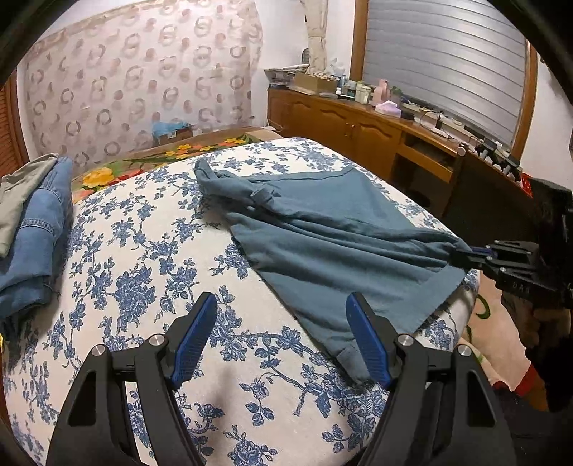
Q1. Find the distance between the surface at (149, 335) and the camera. Measure in millimetres. Answer in JSON.
A1. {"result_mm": 159}

Q2. is the surface at (229, 235) more distant from the lens than the surface at (199, 380)
Answer in JSON.
A2. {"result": true}

Q3. Please compare the surface at (332, 131) and the surface at (437, 279) and say which is nearer to the camera. Answer in JSON.
A3. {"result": "surface at (437, 279)"}

Q4. Roughly how far is the surface at (437, 279) from the surface at (199, 380) in the actual scene? Measure in millimetres. Answer in JSON.
A4. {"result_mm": 247}

Q5. Find the depth of the surface at (392, 178). Measure in millimetres. Answer in JSON.
A5. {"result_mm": 1304}

